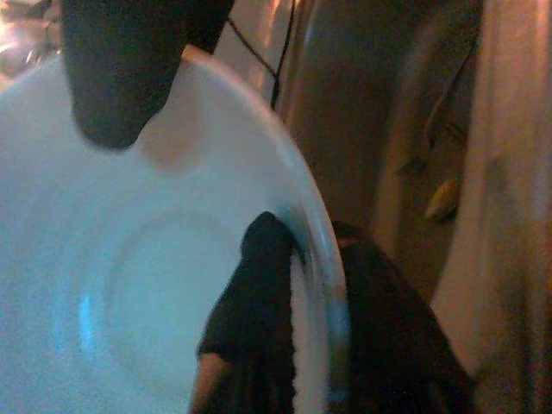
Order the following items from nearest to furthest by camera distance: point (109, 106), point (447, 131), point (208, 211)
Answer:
point (109, 106), point (208, 211), point (447, 131)

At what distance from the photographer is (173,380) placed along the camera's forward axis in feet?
0.430

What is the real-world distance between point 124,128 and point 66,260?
0.271 ft

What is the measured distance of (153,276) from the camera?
0.449ft

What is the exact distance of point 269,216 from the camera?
0.091 metres

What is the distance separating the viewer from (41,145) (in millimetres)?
128

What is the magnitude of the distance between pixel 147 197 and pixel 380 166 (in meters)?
0.432

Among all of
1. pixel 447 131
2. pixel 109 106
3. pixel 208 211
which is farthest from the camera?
pixel 447 131

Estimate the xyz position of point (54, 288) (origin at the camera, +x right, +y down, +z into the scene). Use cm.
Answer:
(-9.4, 3.3, 14.6)

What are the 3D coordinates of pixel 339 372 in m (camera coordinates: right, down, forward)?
(0.011, 0.029, 0.063)

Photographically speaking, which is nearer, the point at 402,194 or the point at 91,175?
the point at 91,175

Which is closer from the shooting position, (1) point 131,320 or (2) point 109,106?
(2) point 109,106

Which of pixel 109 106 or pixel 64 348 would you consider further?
pixel 64 348

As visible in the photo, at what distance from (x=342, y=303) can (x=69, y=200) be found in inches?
4.83

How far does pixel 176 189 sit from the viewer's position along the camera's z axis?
126 millimetres

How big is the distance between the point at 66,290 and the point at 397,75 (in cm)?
50.5

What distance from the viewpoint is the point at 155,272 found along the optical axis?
0.447 ft

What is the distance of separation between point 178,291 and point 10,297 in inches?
2.81

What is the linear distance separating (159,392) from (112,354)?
0.087ft

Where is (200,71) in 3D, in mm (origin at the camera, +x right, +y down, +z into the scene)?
(-20, -35, 87)

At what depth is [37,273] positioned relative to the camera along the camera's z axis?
0.144 meters

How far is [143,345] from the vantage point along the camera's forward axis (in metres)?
0.138

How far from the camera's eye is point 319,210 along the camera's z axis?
0.070 meters
